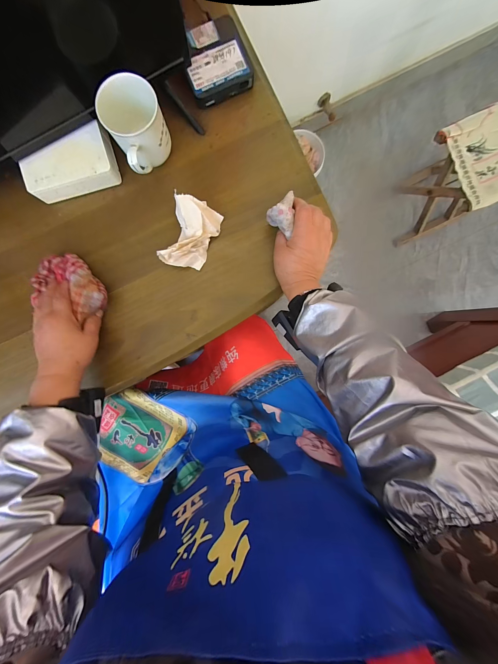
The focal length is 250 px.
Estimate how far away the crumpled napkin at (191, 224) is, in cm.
39.3
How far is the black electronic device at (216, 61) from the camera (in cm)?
39.3
